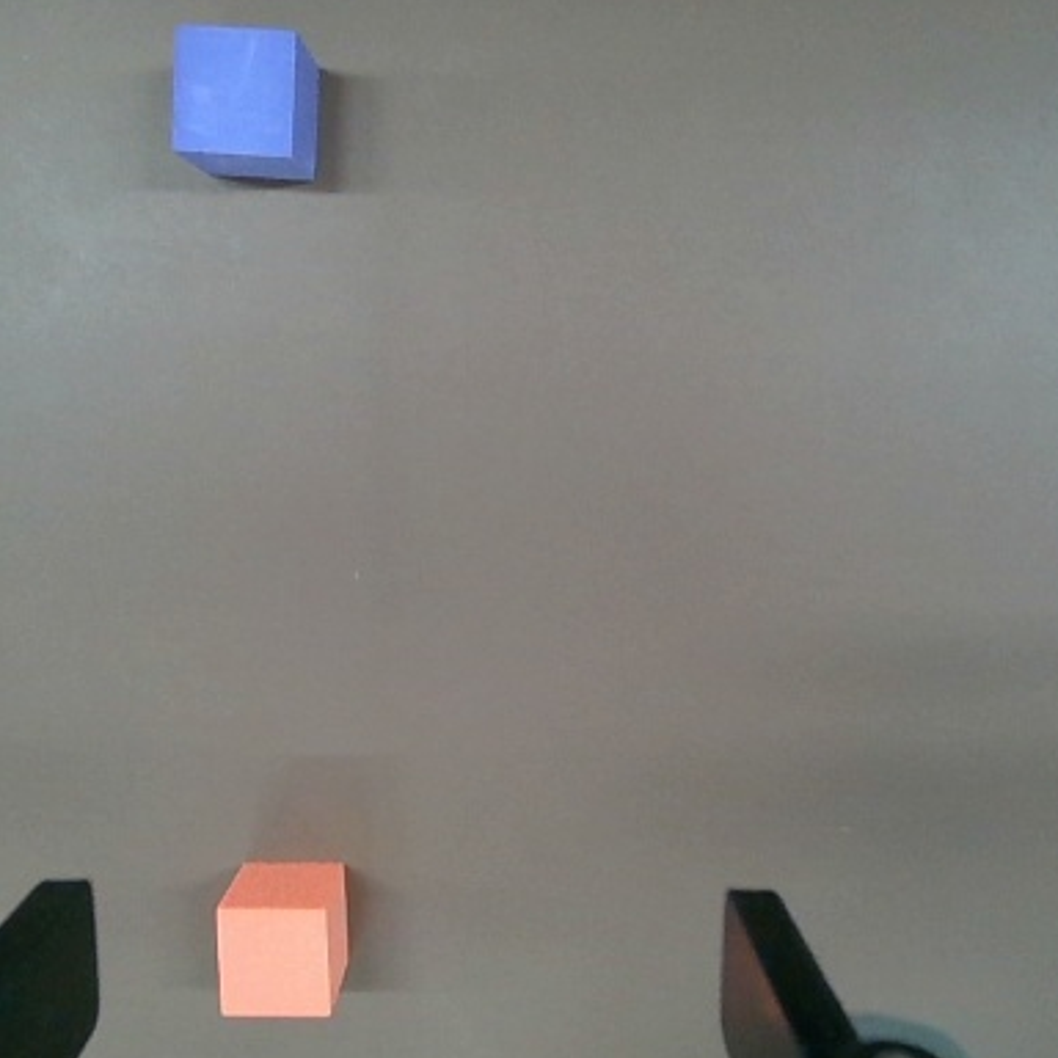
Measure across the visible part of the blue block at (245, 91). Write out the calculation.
Actual size ≈ 7.1 cm
Endpoints: (242, 178), (248, 30)
Size in pixels = √((248 − 242)² + (178 − 30)²) = 148 px
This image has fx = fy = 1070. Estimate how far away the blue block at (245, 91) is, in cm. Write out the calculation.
Distance from the camera = focal length × actual size / size in pixels = 1070 × 7.1 / 148 = 51.3 cm
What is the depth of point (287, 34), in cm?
51.1
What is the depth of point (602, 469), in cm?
59.6
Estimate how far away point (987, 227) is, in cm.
57.5
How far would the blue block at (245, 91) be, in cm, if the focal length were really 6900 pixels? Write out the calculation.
Distance from the camera = focal length × actual size / size in pixels = 6900 × 7.1 / 148 = 331.0 cm
